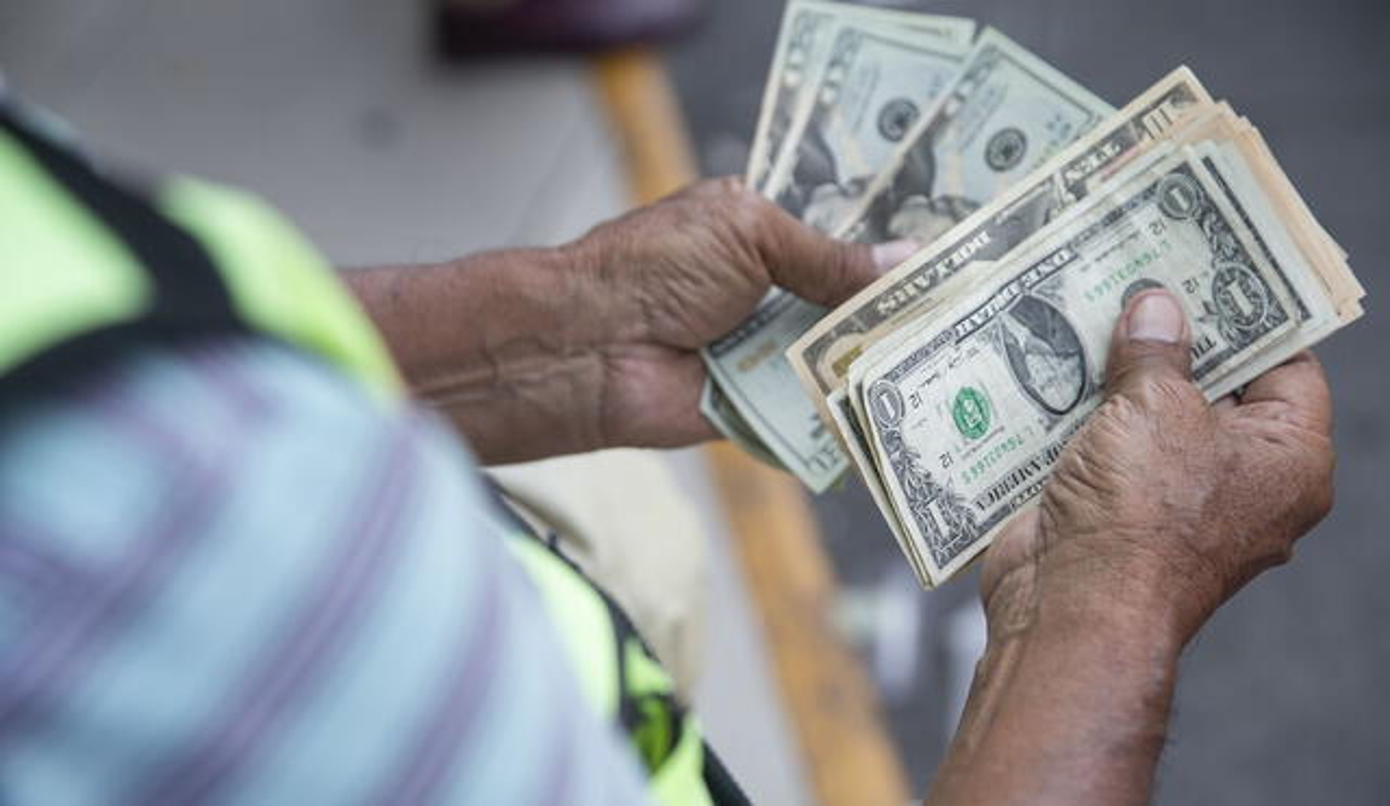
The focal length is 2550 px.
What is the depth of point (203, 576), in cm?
46.0
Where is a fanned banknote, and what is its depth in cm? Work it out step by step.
Location: (1056, 324)
Edge pixels: (865, 476), (1286, 198)
Apparent span = √((1286 - 865)² + (476 - 198)²) = 505 px
Physical span ≈ 14.9 cm
Depth = focal length × physical span / apparent span = 2550 × 14.9 / 505 = 75.2 cm
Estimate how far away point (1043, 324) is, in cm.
75.5
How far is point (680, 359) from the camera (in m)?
0.827
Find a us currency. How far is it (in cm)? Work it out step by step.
Location: (802, 316)
Edge pixels: (750, 424), (1028, 55)
Apparent span = √((1028 - 750)² + (424 - 55)²) = 462 px
Physical span ≈ 14.9 cm
Depth = focal length × physical span / apparent span = 2550 × 14.9 / 462 = 82.2 cm
